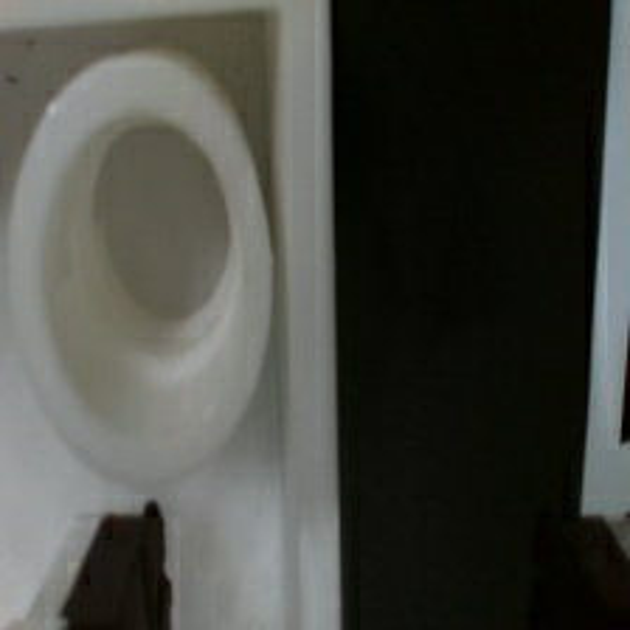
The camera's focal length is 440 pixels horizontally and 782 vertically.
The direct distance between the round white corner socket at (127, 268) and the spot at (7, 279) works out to 2 centimetres.
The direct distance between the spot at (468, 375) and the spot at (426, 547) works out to 3 centimetres.
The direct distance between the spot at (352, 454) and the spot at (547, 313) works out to 5 centimetres.
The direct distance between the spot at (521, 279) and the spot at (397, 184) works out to 4 centimetres.
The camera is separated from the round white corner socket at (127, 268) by 8 centimetres.
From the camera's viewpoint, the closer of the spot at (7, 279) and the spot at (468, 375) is the spot at (7, 279).
